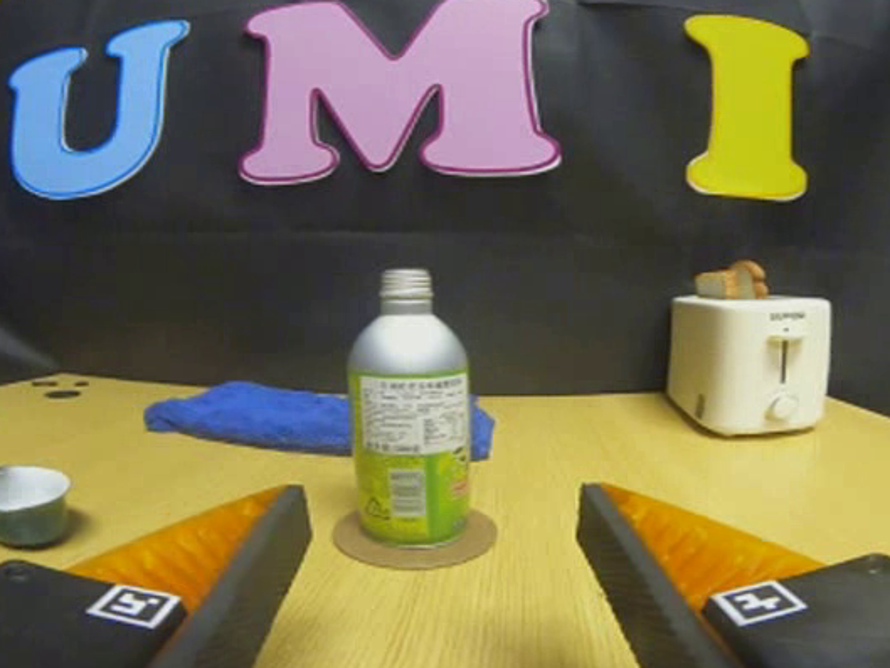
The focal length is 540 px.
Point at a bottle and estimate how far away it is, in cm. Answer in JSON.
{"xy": [406, 355], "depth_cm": 26.7}
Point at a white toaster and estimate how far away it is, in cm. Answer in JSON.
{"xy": [749, 342], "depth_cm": 43.5}
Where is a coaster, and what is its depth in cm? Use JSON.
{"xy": [391, 557], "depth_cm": 28.0}
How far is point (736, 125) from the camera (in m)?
0.552
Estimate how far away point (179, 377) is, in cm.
68.2
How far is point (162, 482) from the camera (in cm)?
38.0
